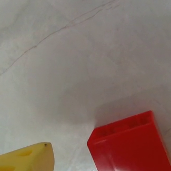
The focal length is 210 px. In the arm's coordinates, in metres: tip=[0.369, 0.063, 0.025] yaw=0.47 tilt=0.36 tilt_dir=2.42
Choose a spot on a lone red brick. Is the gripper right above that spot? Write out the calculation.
Lone red brick: at (130, 158)
Going straight down, the gripper lands at: (112, 152)
Gap right in the image ≈ 0.009 m
Gap up in the image ≈ 0.000 m
Image right, in the arm's axes = (cos(yaw), sin(yaw)) = (cos(0.47), sin(0.47)) = (0.892, 0.453)
Image up, in the arm's axes = (-sin(yaw), cos(yaw)) = (-0.453, 0.892)
Move = gap right · image right + gap up · image up = 0.009 · (0.892, 0.453) + 0.000 · (-0.453, 0.892) = (0.008, 0.004) m
Goal = tip + move = (0.369, 0.063) + (0.008, 0.004) = (0.377, 0.067) m
Length of the move = √(0.008² + 0.004²) = 0.009 m
Lined up (within 0.02 m)? 0.009 < 0.02, so yes
